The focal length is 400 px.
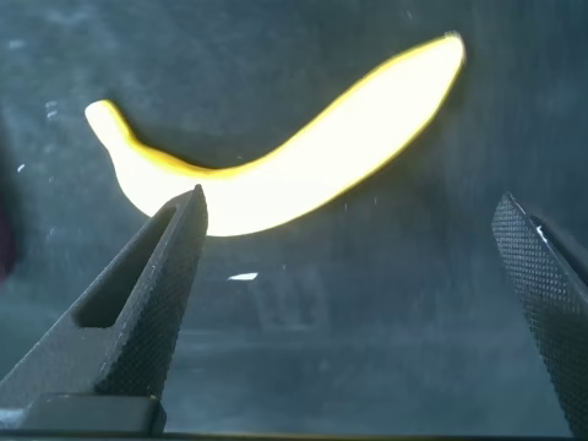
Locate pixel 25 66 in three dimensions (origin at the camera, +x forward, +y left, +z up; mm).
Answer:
(225, 146, 83)

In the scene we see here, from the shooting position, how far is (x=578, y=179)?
0.174 m

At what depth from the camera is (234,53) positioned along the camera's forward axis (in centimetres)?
19.0

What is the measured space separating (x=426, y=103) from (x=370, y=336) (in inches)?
6.30

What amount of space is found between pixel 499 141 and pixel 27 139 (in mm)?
268

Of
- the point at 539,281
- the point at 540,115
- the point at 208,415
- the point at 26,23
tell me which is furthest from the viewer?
the point at 208,415

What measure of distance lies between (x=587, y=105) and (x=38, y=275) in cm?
37.1

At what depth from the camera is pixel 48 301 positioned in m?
0.336

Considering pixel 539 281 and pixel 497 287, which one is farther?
pixel 497 287

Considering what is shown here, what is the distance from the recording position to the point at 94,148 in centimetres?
24.2

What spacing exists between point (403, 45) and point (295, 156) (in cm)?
6.9

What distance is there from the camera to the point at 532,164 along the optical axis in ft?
0.581

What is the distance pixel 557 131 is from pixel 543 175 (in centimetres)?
2.1

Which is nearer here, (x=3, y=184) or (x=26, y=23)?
(x=26, y=23)

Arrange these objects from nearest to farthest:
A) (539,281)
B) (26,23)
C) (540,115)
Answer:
(539,281) < (540,115) < (26,23)

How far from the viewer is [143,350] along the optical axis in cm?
8.5

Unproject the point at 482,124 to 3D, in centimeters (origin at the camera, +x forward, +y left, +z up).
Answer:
(17.5, -8.5, 4.4)

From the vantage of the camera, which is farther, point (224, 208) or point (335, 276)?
point (335, 276)

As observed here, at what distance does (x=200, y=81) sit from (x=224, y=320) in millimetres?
169

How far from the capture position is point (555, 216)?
0.186 m

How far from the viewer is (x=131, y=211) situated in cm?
26.1

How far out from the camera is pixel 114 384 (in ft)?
0.239

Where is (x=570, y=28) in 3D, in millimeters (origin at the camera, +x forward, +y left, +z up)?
(147, -107, 74)
